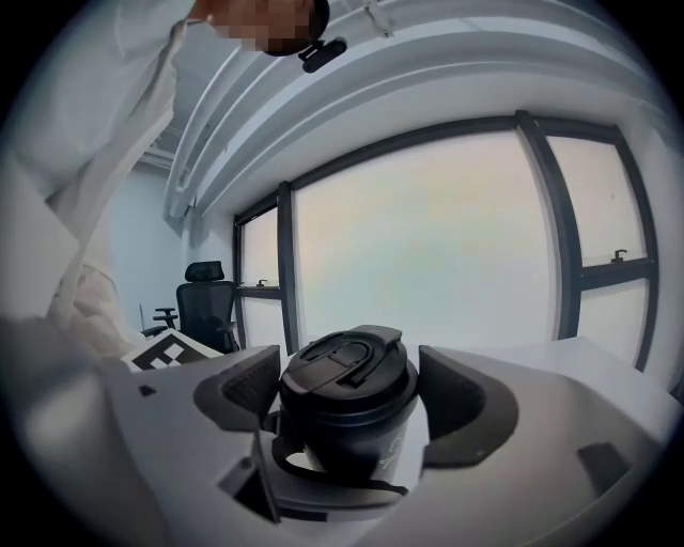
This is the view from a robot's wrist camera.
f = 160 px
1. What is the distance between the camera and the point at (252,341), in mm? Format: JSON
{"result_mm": 1602}
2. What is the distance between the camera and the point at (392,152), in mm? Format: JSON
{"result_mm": 833}
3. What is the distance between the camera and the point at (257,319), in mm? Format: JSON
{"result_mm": 1515}
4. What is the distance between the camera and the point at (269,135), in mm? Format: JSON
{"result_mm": 858}
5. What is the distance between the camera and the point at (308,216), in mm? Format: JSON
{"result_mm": 1146}
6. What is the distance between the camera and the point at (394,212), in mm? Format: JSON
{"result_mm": 836}
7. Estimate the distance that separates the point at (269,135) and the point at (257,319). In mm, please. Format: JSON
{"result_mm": 1632}
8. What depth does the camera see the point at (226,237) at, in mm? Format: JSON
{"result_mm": 1575}
